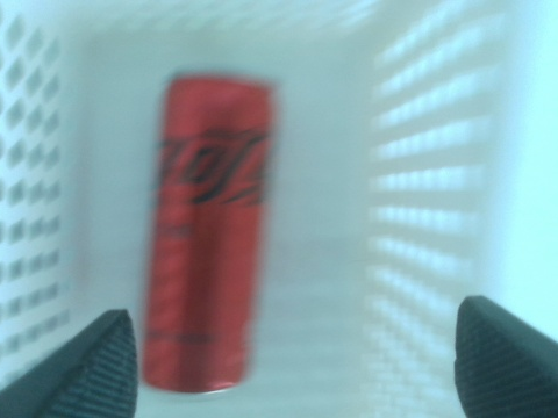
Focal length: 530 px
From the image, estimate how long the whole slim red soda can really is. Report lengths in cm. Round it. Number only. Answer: 13
